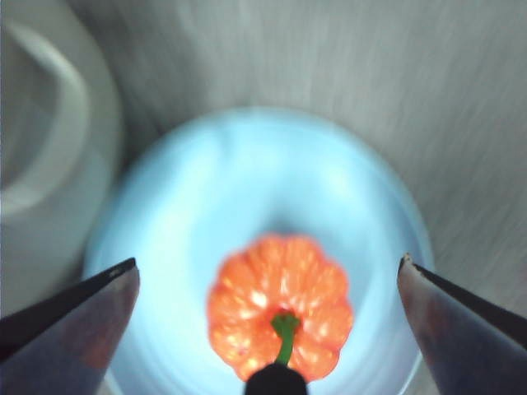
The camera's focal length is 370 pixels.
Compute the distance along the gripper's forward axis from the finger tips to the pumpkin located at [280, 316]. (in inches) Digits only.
1.2
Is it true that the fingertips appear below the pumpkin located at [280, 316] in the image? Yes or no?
no
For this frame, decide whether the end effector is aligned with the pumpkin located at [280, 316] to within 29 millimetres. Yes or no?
no
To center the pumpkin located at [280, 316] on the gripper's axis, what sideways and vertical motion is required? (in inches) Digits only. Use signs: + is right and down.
(0.2, 1.8)
